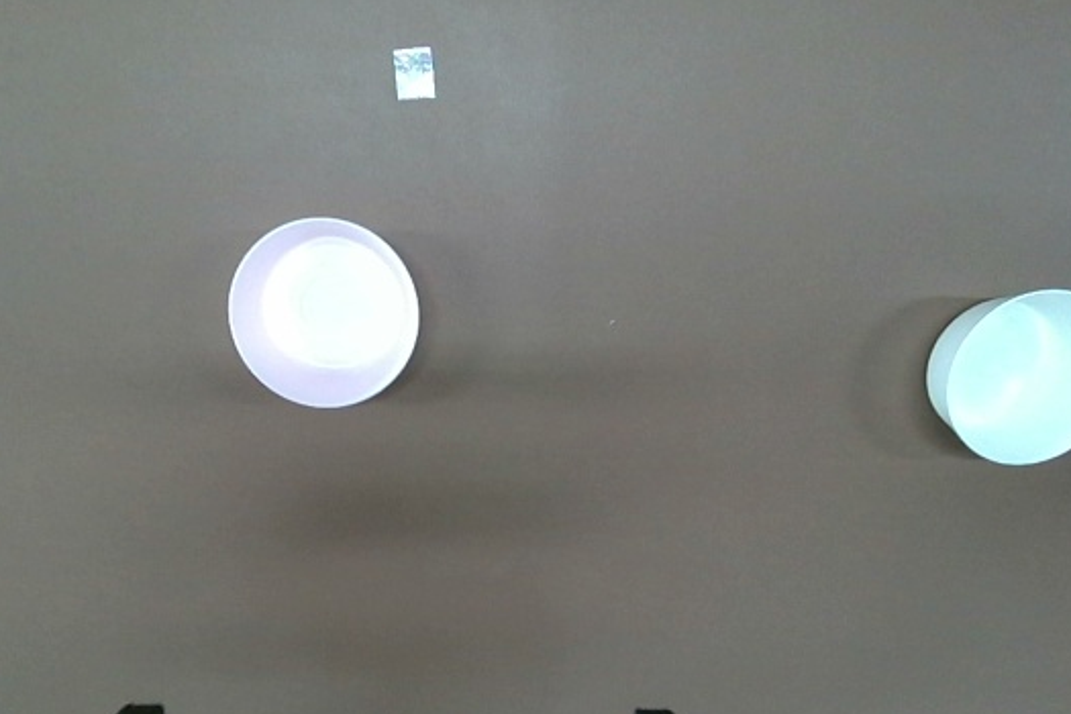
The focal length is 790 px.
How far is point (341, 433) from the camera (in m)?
0.56
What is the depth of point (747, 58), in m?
0.50
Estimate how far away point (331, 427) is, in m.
0.56
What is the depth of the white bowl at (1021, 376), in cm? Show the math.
Physical size ≈ 11.4 cm
Edge pixels: (1011, 298), (1011, 466)
Apparent size = 466 − 298 = 168 px
Depth = focal length × physical size / apparent size = 790 × 11.4 / 168 = 53.6 cm
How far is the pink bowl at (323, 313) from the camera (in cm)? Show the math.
Physical size ≈ 12.1 cm
Edge pixels: (323, 219), (323, 406)
Apparent size = 406 − 219 = 187 px
Depth = focal length × physical size / apparent size = 790 × 12.1 / 187 = 51.1 cm
